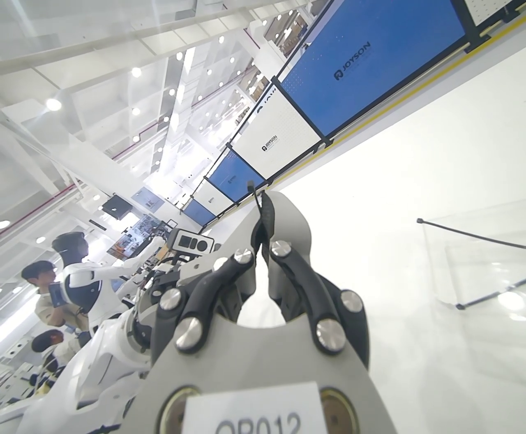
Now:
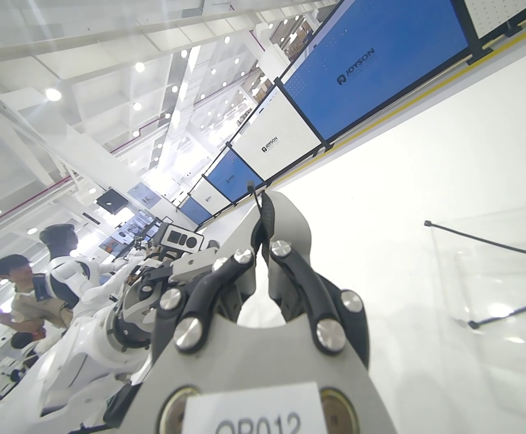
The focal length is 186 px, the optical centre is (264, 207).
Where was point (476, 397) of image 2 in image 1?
[462, 368]
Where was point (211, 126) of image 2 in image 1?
[209, 127]
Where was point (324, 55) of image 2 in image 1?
[320, 51]
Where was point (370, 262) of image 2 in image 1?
[370, 257]
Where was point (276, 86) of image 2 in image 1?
[273, 85]
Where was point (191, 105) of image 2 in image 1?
[189, 107]
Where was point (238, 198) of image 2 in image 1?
[240, 198]
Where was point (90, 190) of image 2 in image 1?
[94, 197]
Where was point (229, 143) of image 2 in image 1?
[229, 143]
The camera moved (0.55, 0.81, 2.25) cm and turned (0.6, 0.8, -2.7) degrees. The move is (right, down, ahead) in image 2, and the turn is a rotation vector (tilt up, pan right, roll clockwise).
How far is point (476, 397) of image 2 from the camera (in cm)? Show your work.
Match in image 1: (462, 368)
Lens distortion: too large to triangulate
Depth: about 11.5 cm
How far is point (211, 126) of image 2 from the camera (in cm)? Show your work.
Match in image 1: (209, 127)
Lens distortion: small
Corrected for the turn = (209, 127) rotated by (-0.6, -0.8, 2.7) degrees = (210, 126)
Parallax in x = 210 - 211 = -1 px, too small to triangulate
Depth: about 687.5 cm
